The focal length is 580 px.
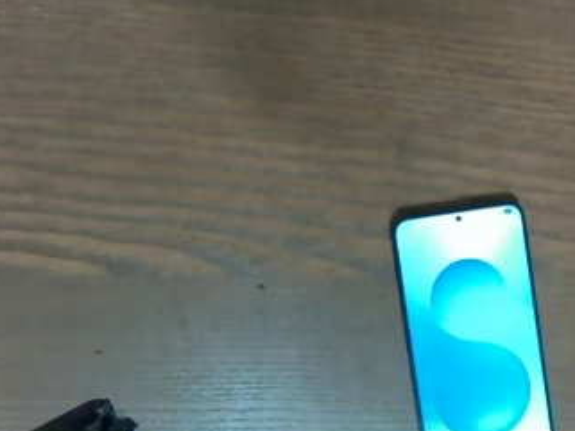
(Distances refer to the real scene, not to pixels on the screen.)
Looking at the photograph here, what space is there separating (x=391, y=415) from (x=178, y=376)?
11.6 centimetres

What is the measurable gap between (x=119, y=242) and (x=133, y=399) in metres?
0.083

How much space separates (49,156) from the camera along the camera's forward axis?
0.325 meters

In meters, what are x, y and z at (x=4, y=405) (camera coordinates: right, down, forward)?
(-0.141, 0.097, 0.322)

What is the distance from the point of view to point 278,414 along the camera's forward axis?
31.6 centimetres

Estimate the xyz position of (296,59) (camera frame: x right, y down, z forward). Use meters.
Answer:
(0.006, -0.084, 0.322)

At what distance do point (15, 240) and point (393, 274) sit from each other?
7.68 inches

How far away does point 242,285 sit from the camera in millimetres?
319

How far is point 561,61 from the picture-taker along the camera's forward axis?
1.038 feet

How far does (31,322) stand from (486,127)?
0.860 ft

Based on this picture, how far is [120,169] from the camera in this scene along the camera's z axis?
1.062 ft

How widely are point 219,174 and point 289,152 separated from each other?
38mm

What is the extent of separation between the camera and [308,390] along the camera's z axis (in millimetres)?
316

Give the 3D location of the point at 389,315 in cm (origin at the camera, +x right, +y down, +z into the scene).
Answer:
(5.7, 5.5, 31.5)

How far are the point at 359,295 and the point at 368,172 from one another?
6.8cm

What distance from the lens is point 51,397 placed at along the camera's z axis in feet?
1.054

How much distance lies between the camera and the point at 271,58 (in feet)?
1.058

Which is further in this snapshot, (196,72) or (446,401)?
(196,72)

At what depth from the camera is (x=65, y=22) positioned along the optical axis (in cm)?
32.7
